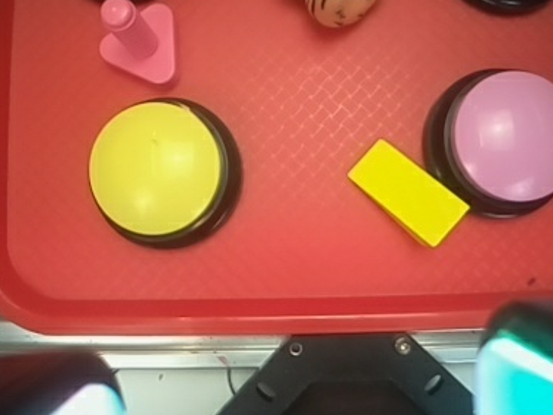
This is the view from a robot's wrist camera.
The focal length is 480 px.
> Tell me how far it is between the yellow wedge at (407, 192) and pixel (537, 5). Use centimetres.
14.8 cm.
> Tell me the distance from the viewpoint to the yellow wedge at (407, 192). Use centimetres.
26.5 cm.
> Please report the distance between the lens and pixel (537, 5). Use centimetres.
28.2 cm.
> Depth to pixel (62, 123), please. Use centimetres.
29.1 cm.
